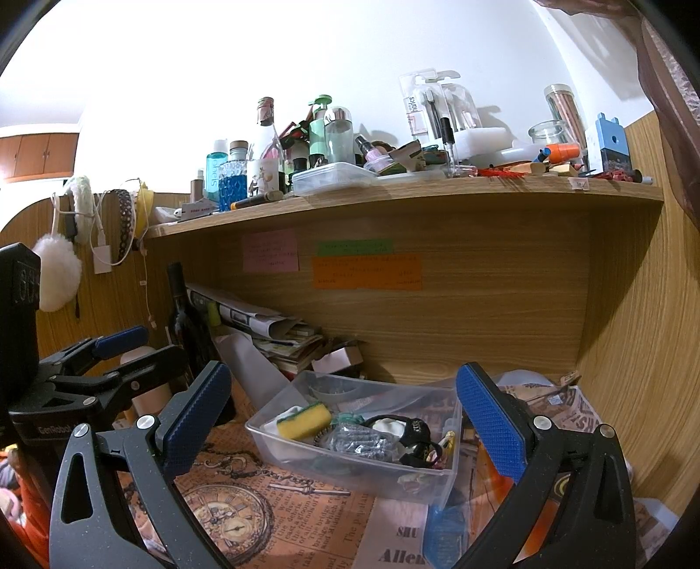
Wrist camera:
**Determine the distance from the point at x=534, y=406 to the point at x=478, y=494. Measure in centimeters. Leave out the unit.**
23.6

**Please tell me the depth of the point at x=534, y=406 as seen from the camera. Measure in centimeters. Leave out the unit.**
36.5

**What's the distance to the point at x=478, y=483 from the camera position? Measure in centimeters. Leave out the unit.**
24.0

